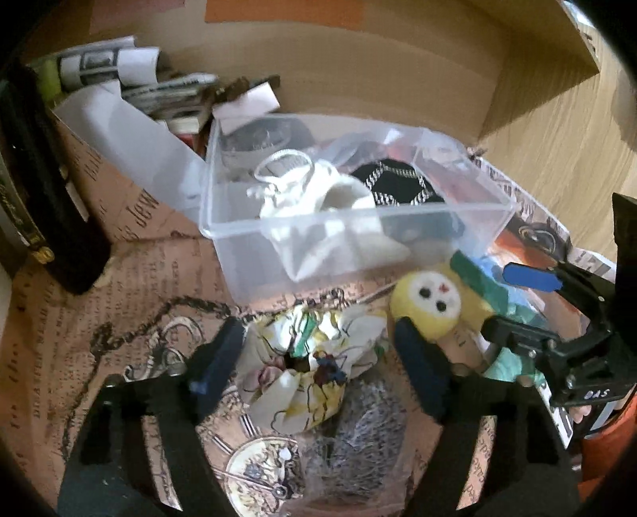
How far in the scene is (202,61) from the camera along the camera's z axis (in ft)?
0.70

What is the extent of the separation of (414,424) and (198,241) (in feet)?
0.69

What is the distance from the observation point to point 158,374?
4.45 inches

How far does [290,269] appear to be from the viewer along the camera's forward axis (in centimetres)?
14.6

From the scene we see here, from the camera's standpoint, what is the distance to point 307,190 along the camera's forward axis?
0.14 m

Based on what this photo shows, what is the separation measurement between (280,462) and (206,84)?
295mm

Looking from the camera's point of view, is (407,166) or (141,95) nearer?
(141,95)

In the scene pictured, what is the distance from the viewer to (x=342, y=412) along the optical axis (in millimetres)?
90

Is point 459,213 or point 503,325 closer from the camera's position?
point 503,325

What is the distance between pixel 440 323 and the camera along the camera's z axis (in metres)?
0.13

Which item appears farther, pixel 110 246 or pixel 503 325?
pixel 110 246

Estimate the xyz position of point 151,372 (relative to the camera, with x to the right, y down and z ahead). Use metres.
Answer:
(-0.103, 0.071, 0.112)

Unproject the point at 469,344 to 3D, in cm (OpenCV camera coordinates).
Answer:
(11.4, 6.7, 15.1)

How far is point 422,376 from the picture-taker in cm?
7.6

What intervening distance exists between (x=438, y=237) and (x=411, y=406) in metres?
0.12

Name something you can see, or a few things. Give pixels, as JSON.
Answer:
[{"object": "floral scrunchie", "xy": [306, 362]}]

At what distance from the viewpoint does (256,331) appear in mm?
128

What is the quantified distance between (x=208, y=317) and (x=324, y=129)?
21.8 cm
